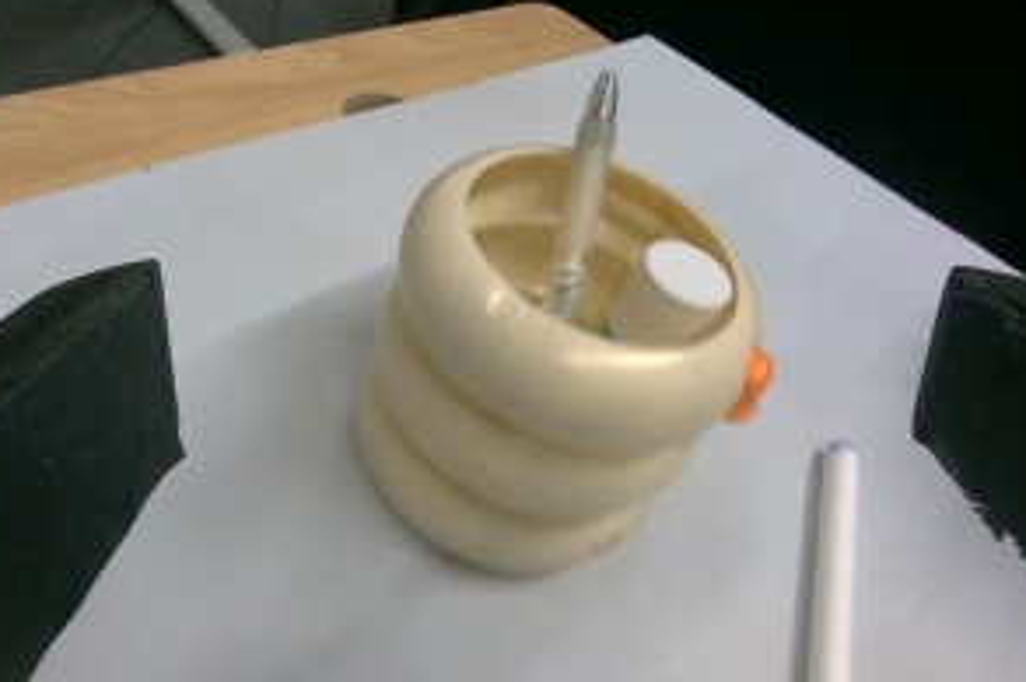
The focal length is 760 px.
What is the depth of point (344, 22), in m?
1.810
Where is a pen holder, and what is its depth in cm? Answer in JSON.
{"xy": [530, 421], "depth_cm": 18.1}
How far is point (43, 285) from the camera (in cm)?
26.4
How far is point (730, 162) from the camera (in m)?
0.470
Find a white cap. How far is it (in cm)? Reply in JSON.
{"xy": [677, 295], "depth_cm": 19.6}
